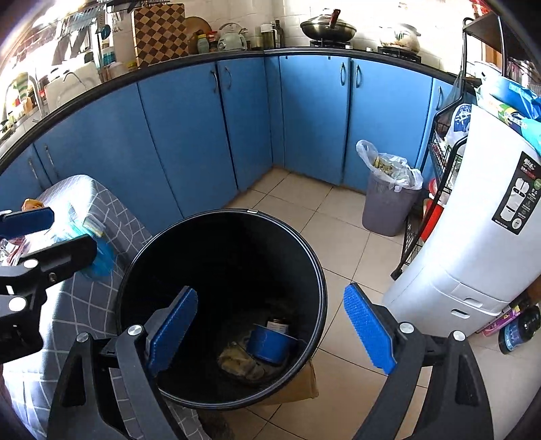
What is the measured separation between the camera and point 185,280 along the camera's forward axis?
0.291 m

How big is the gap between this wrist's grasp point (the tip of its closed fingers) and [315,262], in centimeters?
7.8

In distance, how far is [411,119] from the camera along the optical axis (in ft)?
2.212

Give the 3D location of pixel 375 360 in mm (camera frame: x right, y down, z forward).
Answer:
(44, 54, 66)

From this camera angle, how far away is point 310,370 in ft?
1.056

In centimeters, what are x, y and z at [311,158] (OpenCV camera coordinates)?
(23.7, -41.4, 113.1)

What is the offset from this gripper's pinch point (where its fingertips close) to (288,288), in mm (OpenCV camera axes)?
(26, 53, 178)

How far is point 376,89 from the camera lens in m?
0.676

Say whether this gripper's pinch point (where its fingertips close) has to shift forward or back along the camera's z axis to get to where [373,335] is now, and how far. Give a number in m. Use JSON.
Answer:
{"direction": "back", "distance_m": 0.056}

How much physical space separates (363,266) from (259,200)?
0.647 meters

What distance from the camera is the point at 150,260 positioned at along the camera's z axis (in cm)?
23.2

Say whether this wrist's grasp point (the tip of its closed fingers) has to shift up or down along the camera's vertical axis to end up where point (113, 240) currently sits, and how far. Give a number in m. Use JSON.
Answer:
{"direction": "up", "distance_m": 0.023}

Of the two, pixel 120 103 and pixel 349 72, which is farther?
pixel 349 72

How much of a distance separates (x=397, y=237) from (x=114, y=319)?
1.081m

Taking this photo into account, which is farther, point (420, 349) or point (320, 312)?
point (320, 312)

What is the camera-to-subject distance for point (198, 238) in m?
0.269

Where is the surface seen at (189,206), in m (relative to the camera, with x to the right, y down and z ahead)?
(-0.356, -0.106, 0.864)

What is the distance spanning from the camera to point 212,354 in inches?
12.57

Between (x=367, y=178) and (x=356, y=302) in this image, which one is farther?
(x=367, y=178)

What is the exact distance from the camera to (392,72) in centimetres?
57.8

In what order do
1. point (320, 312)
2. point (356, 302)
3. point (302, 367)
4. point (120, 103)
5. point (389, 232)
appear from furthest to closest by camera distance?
point (389, 232), point (120, 103), point (320, 312), point (302, 367), point (356, 302)

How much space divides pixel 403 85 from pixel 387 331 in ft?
3.269

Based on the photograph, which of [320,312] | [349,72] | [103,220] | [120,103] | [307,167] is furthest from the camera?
[307,167]

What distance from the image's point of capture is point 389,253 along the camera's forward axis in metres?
0.834

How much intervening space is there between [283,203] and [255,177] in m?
0.256

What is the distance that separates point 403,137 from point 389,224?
0.420 m

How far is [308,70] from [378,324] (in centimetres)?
108.1
